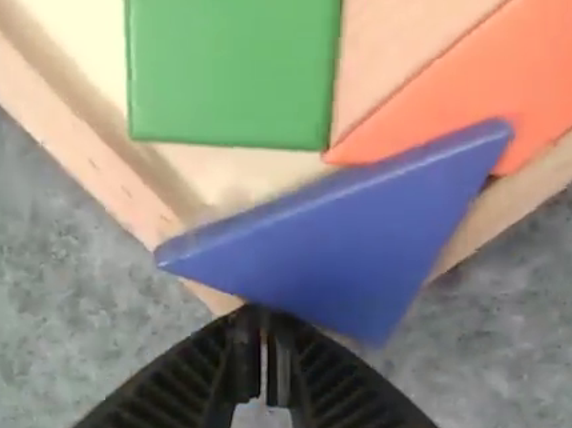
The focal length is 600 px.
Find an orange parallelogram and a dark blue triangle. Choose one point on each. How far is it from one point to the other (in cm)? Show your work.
Orange parallelogram: at (536, 43), depth ≈ 10.1 cm
Dark blue triangle: at (338, 248), depth ≈ 11.1 cm
Difference across the image ≈ 4.7 cm
Depth difference = 11.1 − 10.1 = 1.0 cm
Total distance = √(difference across the image² + depth difference²) = √(4.7² + 1.0²) = 4.8 cm
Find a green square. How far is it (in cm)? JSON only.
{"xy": [235, 32], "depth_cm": 9.9}
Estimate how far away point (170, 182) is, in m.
0.115
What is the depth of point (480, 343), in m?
0.135
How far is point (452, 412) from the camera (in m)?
0.142
